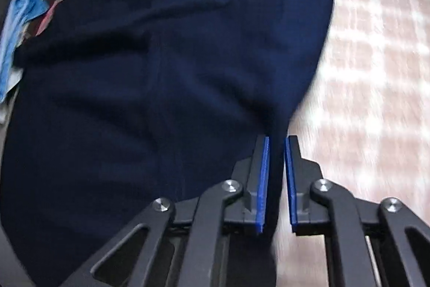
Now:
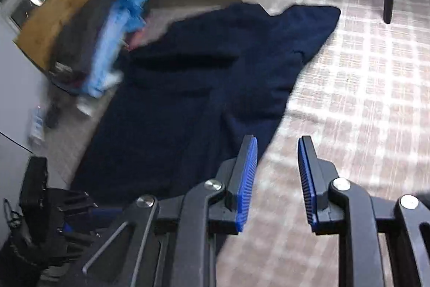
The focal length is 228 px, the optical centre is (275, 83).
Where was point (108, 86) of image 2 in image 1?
[12, 87]
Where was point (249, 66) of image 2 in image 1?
[109, 56]
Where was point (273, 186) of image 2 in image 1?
hidden
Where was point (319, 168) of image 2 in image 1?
on the gripper
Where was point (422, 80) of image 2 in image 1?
[388, 74]
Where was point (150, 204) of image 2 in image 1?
on the gripper
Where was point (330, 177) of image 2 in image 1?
on the gripper
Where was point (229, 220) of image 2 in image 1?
on the gripper
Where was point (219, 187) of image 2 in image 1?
on the gripper
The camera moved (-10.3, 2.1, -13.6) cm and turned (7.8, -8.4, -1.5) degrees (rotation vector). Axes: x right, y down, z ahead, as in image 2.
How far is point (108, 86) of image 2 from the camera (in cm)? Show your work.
Match in image 1: (12, 87)
Lens distortion: too large to triangulate
Depth by eye ≈ 42.2 cm
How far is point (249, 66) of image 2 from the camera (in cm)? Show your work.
Match in image 1: (109, 56)
Lens distortion: too large to triangulate
Depth by eye ≈ 35.1 cm
